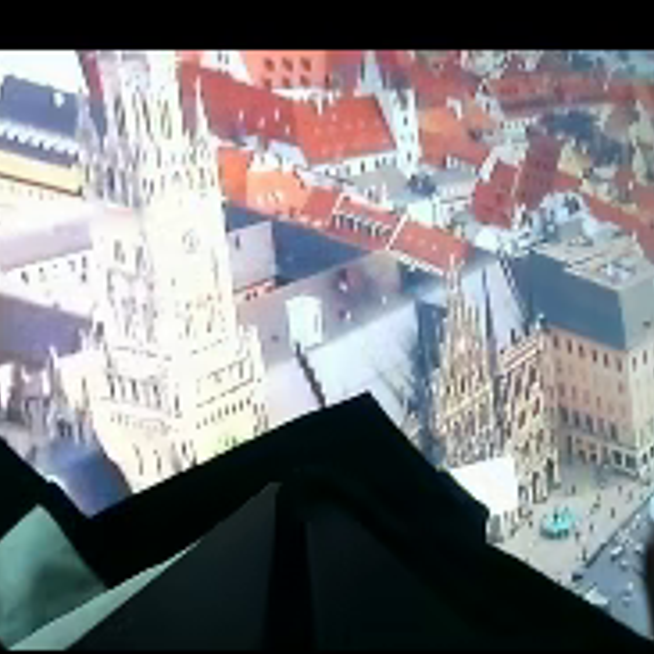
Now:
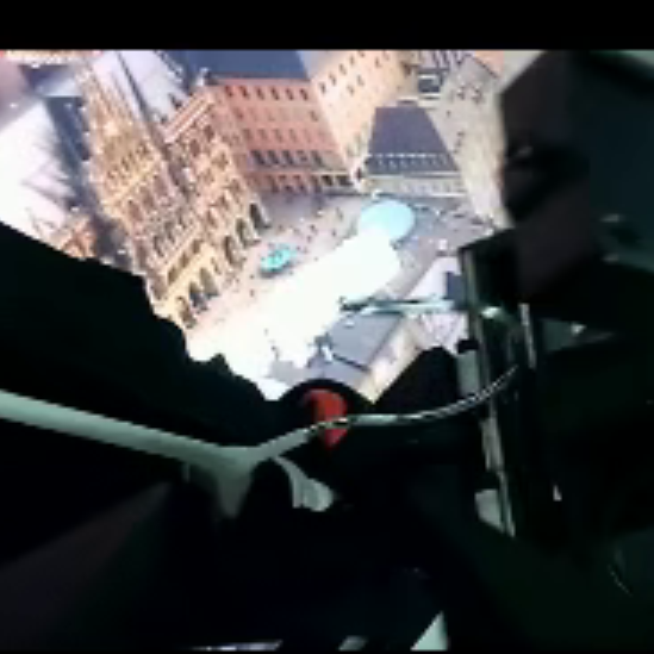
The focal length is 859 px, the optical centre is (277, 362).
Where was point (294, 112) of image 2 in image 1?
[605, 379]
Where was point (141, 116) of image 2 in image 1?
[486, 341]
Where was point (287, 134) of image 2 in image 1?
[594, 399]
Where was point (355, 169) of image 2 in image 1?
[642, 453]
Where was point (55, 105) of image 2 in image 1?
[423, 310]
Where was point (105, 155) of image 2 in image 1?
[449, 370]
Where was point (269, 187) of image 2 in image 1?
[566, 448]
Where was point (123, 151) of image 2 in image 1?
[464, 371]
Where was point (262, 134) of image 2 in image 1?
[573, 392]
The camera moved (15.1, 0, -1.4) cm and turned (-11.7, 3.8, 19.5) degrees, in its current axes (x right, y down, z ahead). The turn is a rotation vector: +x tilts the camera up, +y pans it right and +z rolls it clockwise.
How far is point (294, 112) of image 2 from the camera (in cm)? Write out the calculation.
Match in image 1: (605, 379)
Lens distortion: small
With the camera's turn undone = (605, 379) rotated by (11.7, -3.8, -19.5) degrees = (508, 104)
Parallax in x = 508 − 294 = 214 px
Pixels from centre = 508 − 277 = 231 px
Depth = (focal length × move right − pixels from centre × move ahead) ÷ parallax = (859 × 15.1 − 231 × (-1.4)) ÷ 214 = (12970.9 − (-323.4)) ÷ 214 = 13294.3 ÷ 214 = 62.1 cm
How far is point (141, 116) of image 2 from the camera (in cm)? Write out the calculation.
Match in image 1: (486, 341)
Lens distortion: small
With the camera's turn undone = (486, 341) rotated by (11.7, -3.8, -19.5) degrees = (384, 106)
Parallax in x = 384 − 141 = 243 px
Pixels from centre = 384 − 277 = 107 px
Depth = (focal length × move right − pixels from centre × move ahead) ÷ parallax = (859 × 15.1 − 107 × (-1.4)) ÷ 243 = (12970.9 − (-149.8)) ÷ 243 = 13120.7 ÷ 243 = 54.0 cm
